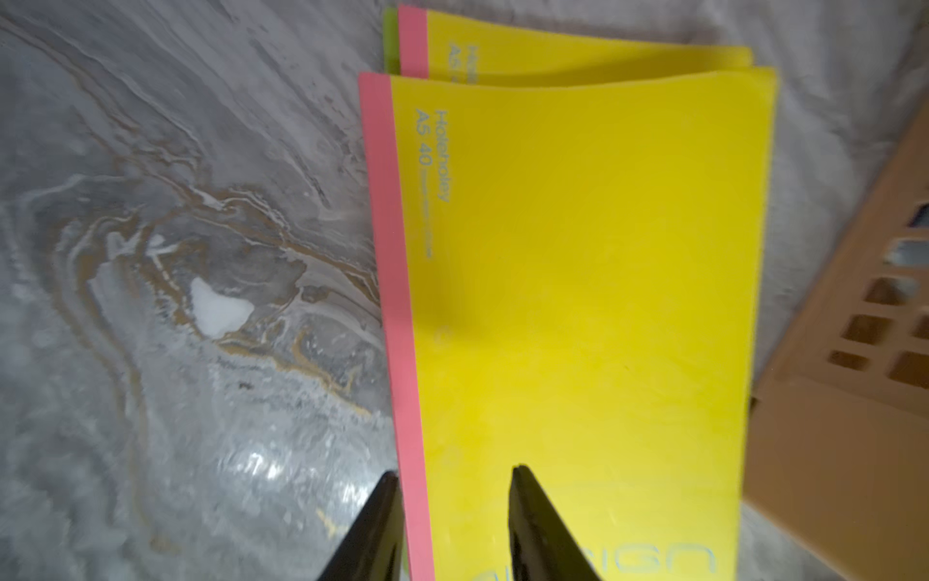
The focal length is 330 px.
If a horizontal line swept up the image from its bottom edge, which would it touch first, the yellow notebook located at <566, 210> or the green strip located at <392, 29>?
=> the yellow notebook
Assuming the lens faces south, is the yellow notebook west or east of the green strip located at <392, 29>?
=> west
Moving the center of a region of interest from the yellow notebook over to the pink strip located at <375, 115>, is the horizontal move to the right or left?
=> left
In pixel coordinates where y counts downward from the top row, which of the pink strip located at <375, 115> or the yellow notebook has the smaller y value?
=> the pink strip
